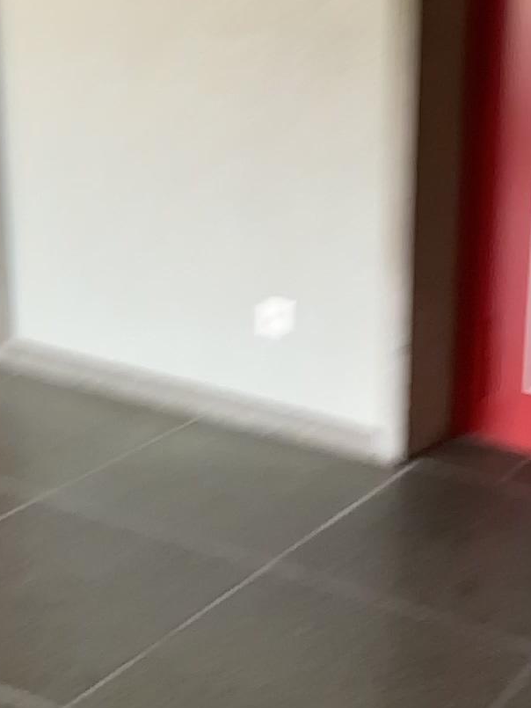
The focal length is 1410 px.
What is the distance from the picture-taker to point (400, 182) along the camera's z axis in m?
3.53

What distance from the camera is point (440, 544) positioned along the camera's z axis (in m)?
3.23

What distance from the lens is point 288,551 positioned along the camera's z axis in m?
3.21

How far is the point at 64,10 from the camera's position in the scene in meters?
4.02

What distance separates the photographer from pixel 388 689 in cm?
267

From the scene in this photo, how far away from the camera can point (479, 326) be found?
375cm

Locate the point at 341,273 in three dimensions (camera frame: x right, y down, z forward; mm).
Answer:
(200, -209, 3700)

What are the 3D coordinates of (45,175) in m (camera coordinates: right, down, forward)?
(-0.65, -0.53, 4.23)

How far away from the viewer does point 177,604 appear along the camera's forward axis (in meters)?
2.98

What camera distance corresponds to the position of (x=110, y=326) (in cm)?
423

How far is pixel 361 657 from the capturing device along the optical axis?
2780 millimetres
